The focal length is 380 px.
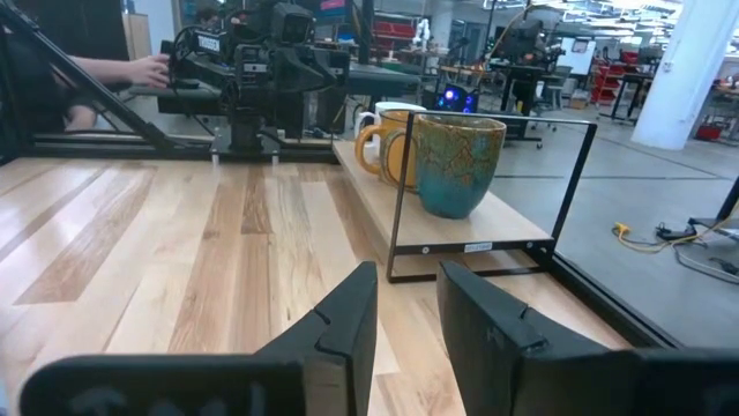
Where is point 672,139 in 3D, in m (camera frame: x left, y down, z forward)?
(-3.877, -0.908, 4.762)

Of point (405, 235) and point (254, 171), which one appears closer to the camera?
point (405, 235)

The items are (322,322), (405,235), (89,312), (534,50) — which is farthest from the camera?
(534,50)

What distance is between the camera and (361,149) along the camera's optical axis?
0.54m

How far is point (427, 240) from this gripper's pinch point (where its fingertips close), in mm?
299

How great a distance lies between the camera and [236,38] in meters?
0.60

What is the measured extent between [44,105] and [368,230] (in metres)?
0.60

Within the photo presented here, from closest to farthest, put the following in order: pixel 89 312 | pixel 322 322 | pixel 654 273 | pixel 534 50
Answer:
1. pixel 322 322
2. pixel 89 312
3. pixel 654 273
4. pixel 534 50

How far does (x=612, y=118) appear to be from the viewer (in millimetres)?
5686

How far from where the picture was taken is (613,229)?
2842mm

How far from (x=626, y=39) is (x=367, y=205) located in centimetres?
619.0

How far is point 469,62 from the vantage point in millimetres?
4889

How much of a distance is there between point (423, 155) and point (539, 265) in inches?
7.90

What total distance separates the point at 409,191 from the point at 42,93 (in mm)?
637

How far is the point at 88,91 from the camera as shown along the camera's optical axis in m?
0.62

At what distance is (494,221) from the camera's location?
0.47 meters

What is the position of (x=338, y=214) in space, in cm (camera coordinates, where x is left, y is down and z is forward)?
(4.6, 0.6, 54.6)

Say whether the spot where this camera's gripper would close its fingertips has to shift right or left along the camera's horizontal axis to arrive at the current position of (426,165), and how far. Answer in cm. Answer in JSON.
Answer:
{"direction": "right", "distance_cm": 5.4}

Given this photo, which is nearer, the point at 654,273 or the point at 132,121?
the point at 132,121

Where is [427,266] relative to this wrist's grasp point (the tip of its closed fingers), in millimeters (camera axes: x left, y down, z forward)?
(-55, 46, 324)

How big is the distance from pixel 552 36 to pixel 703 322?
389.2cm

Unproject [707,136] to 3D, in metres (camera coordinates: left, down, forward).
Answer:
(-4.883, -1.059, 5.383)

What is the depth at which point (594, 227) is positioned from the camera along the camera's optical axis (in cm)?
285.6

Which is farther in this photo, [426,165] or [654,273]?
[654,273]

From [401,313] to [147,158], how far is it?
0.57 m

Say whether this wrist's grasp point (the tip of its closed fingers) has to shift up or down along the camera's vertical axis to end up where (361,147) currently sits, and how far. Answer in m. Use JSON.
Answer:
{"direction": "up", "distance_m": 0.108}

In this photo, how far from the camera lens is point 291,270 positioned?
1.332 ft
